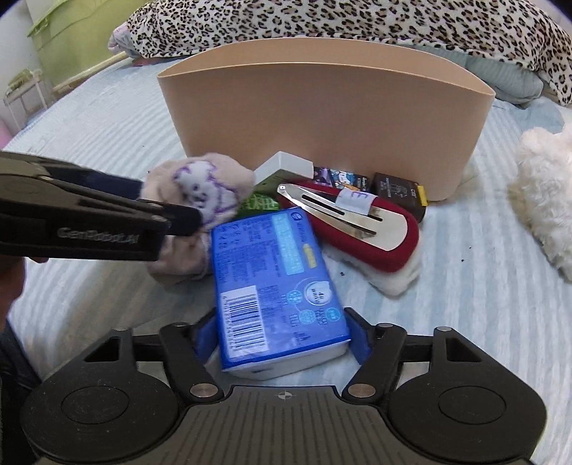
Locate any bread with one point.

bread not visible

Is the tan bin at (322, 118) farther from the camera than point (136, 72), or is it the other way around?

point (136, 72)

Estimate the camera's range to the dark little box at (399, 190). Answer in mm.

around 190 mm

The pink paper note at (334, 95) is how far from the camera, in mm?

pink paper note not found

